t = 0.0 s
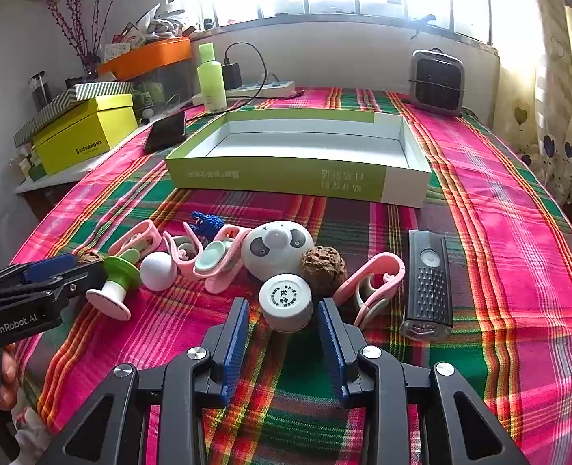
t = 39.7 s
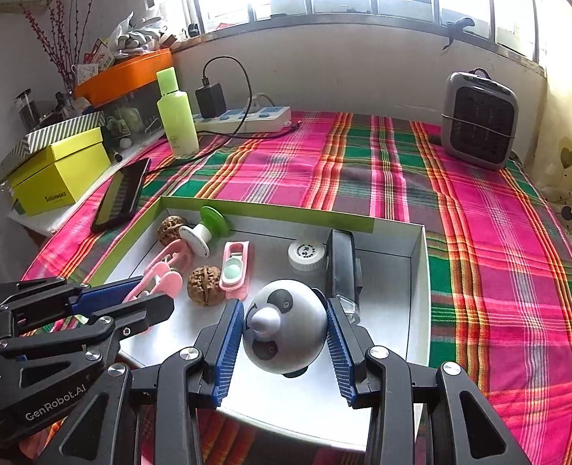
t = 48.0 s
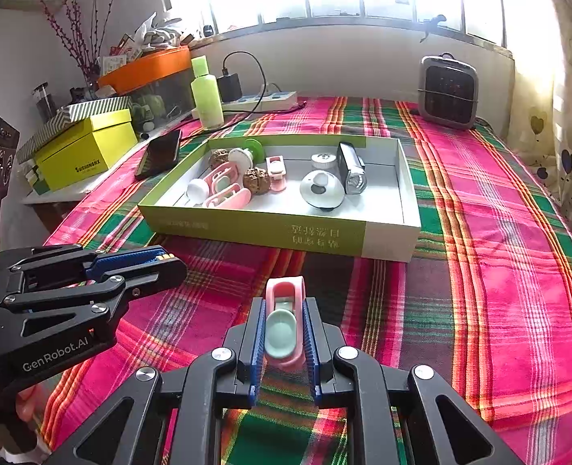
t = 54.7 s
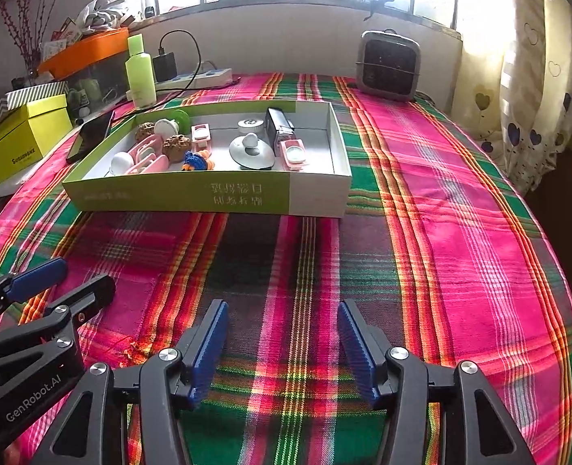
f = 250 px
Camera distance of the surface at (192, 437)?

Around 3.0 in.

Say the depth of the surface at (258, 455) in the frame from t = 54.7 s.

2.9 in, roughly.

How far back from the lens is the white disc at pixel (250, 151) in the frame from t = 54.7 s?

7.8 in.

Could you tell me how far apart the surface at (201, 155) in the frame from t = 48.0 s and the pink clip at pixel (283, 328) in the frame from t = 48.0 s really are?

~10.4 in

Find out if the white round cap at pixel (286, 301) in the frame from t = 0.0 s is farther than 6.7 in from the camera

No

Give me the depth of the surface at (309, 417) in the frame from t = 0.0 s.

About 3.5 in.

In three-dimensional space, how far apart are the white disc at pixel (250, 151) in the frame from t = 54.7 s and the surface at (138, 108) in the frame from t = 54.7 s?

That's roughly 14.1 in.

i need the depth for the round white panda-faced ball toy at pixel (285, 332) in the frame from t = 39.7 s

The camera is 4.0 in from the round white panda-faced ball toy at pixel (285, 332) in the frame from t = 39.7 s.

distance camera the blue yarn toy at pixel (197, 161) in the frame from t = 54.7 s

That's 7.5 in.

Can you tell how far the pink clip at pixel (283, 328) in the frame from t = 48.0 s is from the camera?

Maybe 4.2 in.

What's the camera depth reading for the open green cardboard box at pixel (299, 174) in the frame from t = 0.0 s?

Roughly 7.8 in from the viewpoint.

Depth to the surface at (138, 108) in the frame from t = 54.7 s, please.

It's about 14.9 in away.

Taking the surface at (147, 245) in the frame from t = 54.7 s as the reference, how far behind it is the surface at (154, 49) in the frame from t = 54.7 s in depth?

The surface at (154, 49) in the frame from t = 54.7 s sits 13.8 in further back.

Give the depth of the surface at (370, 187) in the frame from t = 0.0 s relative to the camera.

I'd estimate 7.5 in.

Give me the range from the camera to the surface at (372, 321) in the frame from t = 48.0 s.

The camera is 5.6 in from the surface at (372, 321) in the frame from t = 48.0 s.

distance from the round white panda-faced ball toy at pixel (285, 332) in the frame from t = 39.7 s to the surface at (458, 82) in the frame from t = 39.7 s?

Roughly 14.3 in.

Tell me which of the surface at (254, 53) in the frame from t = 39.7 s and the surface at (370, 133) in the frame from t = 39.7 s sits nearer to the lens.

Going with the surface at (370, 133) in the frame from t = 39.7 s.

